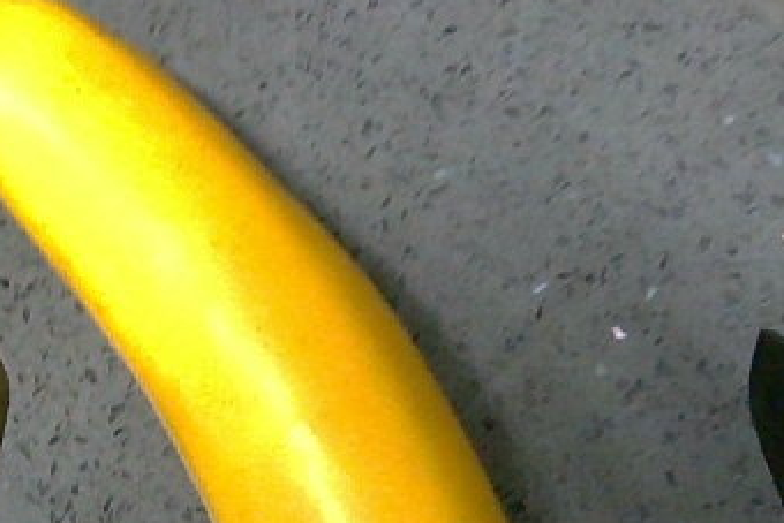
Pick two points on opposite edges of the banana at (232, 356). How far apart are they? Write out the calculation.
Actual size ~ 3.5 cm
Opposite edges: (154, 400), (370, 281)
Apparent size = sqrt((370 - 154)**2 + (400 - 281)**2) = 247 px
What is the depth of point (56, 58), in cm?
14.8
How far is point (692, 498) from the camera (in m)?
0.151
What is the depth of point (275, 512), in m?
0.116
